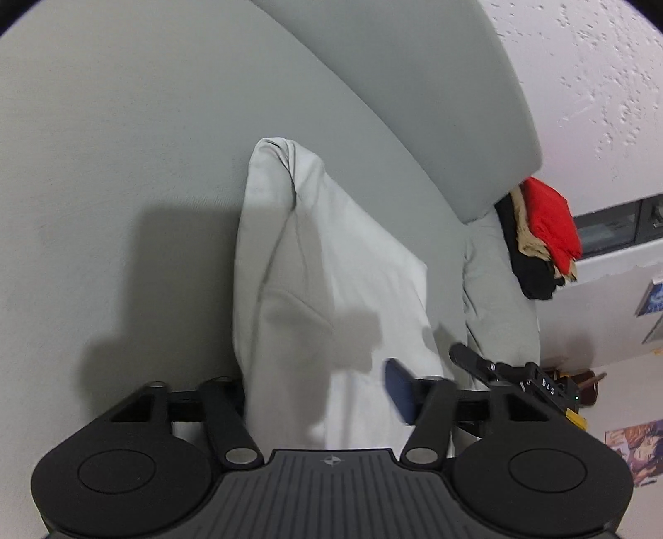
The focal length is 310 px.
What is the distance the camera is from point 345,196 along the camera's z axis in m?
0.221

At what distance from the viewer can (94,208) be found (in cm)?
9.1

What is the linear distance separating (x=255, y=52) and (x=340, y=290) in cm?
20.7

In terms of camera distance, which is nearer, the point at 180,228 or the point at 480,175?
the point at 180,228

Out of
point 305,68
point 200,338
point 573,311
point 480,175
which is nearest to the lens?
point 200,338

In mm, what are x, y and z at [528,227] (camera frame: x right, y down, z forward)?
(401, -138, 534)

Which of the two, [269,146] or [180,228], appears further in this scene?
[269,146]

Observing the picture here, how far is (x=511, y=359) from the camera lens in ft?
1.505

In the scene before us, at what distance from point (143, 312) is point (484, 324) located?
48.9 centimetres

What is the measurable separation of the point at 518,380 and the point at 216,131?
258 millimetres

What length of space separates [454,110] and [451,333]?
34.2cm

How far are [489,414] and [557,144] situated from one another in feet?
2.522

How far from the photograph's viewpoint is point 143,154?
111 mm

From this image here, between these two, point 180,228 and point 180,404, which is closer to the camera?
point 180,404

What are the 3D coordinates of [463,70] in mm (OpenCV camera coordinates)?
(195, -337, 345)

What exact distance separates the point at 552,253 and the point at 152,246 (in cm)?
68.6

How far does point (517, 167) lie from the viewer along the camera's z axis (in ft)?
1.620

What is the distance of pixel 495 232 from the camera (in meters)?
0.565

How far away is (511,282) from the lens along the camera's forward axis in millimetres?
535

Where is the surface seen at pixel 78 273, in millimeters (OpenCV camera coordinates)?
(-92, -7, 83)

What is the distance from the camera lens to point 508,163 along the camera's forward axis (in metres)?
0.483

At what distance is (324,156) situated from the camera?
226 millimetres

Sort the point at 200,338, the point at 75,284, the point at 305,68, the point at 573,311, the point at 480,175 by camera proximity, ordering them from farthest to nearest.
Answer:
1. the point at 573,311
2. the point at 480,175
3. the point at 305,68
4. the point at 200,338
5. the point at 75,284
